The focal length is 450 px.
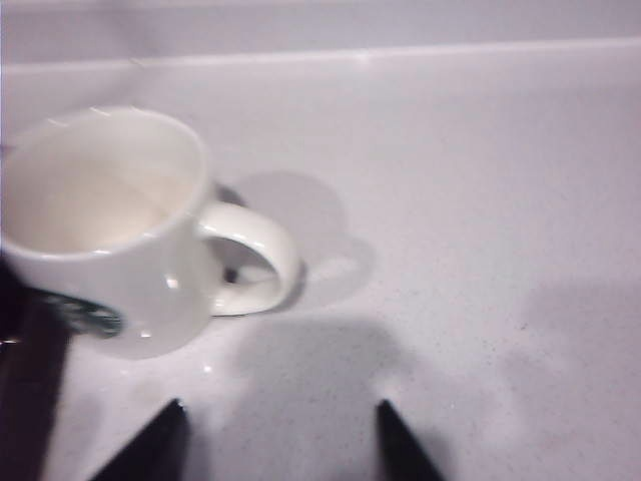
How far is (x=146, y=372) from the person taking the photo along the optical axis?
222 mm

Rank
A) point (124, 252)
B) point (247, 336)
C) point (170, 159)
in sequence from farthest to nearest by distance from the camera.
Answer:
1. point (247, 336)
2. point (170, 159)
3. point (124, 252)

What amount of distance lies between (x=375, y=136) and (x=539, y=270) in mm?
152

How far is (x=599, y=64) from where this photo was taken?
42.9cm

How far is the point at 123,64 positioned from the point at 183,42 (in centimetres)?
5.5

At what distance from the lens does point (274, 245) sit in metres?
0.183

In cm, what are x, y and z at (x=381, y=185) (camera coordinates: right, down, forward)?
(3.8, -3.6, 31.2)

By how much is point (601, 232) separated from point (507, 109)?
0.135 meters

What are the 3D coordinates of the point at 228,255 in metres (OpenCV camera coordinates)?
(-0.058, 0.009, 0.269)

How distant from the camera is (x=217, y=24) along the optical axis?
38.4 centimetres

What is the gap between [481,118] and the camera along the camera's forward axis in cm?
36.7

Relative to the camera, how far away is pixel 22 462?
7.63 inches

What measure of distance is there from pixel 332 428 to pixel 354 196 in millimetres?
150

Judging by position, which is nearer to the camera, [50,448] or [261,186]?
[50,448]

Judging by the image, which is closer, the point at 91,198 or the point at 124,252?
the point at 124,252

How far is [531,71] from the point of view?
41.6 centimetres

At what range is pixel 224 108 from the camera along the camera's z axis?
36.2 centimetres
